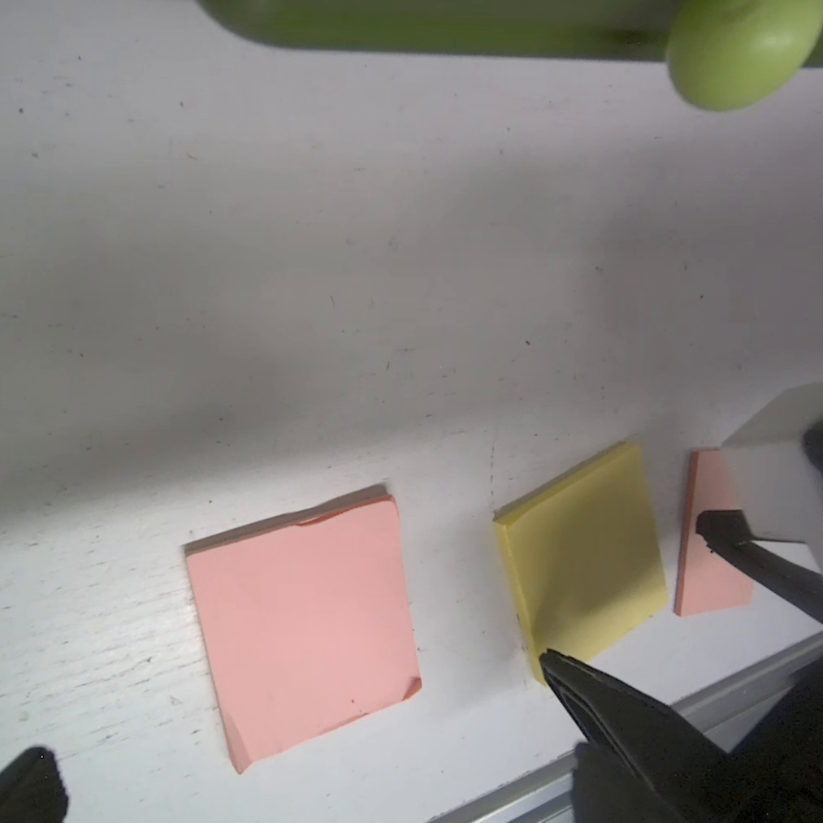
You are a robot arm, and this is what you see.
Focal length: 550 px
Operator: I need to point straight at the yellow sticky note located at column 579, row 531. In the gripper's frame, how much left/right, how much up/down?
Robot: right 10.9 centimeters / down 4.4 centimeters
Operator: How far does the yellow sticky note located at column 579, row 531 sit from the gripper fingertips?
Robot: 18.2 centimeters
